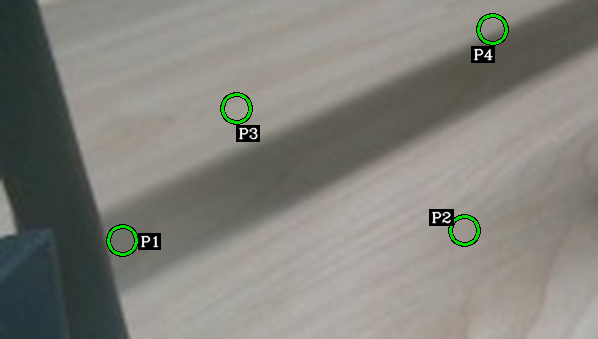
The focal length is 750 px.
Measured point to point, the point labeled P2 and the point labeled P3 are 122 millimeters apart.
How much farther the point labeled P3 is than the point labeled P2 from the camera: 70 millimeters.
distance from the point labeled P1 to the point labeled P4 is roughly 230 millimeters
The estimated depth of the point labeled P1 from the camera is 271 millimeters.
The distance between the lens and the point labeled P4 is 398 millimeters.
